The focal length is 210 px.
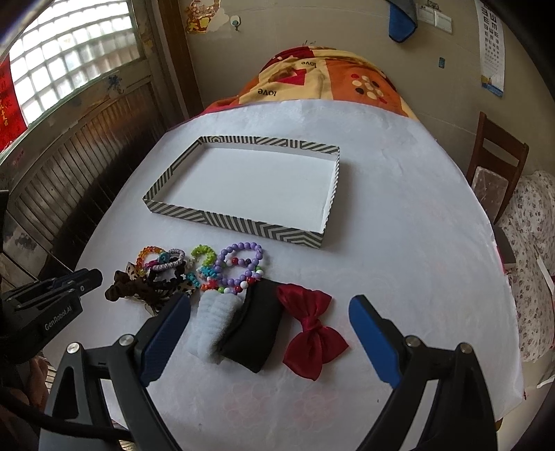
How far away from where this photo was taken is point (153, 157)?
1.625 ft

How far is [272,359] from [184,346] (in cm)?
11.0

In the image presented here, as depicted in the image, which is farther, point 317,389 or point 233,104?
point 233,104

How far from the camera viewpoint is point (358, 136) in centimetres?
42.6

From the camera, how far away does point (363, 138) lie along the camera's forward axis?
42.3cm

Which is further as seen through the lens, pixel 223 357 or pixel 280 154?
pixel 280 154

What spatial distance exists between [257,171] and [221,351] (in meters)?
0.323

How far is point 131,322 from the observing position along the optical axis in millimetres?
244

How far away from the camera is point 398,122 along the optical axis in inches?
16.73

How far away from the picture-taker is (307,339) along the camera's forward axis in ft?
0.660

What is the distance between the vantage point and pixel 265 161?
0.420 m

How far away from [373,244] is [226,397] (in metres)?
0.280

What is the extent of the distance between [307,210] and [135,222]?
0.324 meters

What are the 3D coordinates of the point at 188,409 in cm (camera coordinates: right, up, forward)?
(-9.3, -20.3, 17.5)

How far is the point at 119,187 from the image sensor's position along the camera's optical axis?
0.529 metres

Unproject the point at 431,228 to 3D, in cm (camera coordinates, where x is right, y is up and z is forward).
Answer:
(28.5, 1.5, 28.9)

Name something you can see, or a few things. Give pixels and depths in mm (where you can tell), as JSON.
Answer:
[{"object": "striped shallow tray", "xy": [222, 216], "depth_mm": 299}, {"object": "red bow", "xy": [310, 326], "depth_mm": 212}, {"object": "white scrunchie", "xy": [215, 318], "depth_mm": 207}, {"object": "brown scrunchie", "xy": [127, 289], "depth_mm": 215}, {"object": "black band", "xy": [253, 329]}, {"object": "wooden chair", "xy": [498, 156]}]

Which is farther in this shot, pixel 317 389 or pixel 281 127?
pixel 281 127
